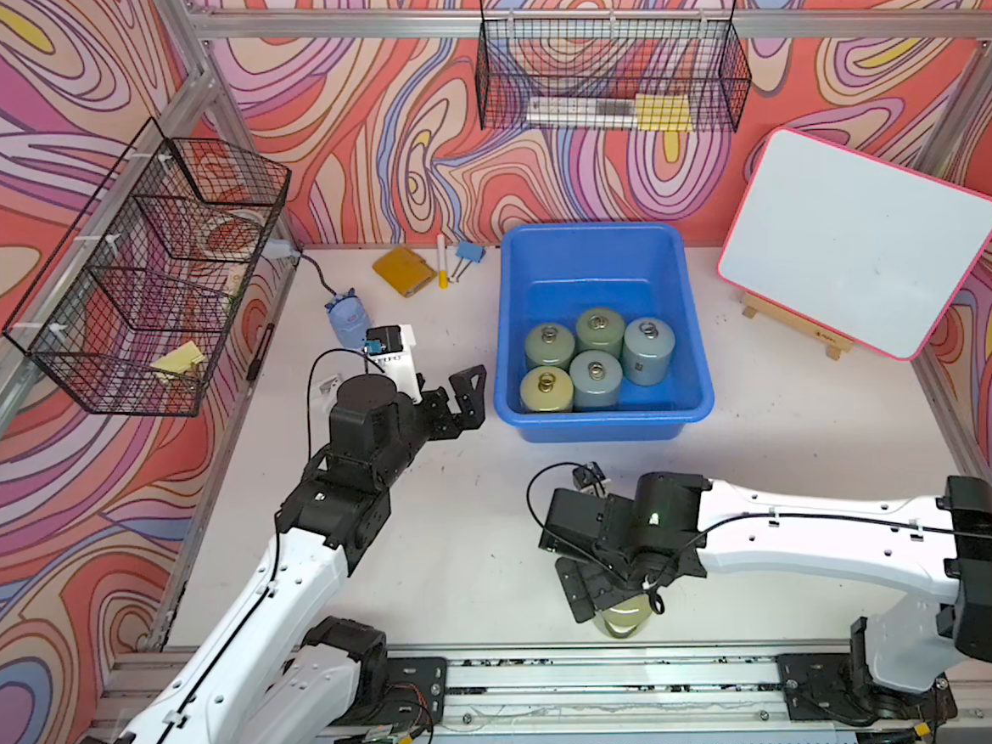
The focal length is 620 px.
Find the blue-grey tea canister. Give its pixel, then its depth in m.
(596, 376), 0.927 m
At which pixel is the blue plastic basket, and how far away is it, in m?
(548, 273), 1.148 m
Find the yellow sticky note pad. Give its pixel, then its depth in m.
(406, 273), 1.175 m
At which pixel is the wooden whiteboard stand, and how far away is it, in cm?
(753, 306), 108.0 cm
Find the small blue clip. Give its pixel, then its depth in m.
(467, 251), 1.214 m
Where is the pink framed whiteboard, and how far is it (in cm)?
(877, 267), 97.0 cm
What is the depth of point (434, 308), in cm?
116.1
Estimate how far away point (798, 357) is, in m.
1.05
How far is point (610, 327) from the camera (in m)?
0.99
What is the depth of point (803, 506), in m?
0.48
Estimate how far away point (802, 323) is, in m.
1.05
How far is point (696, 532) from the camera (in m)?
0.49
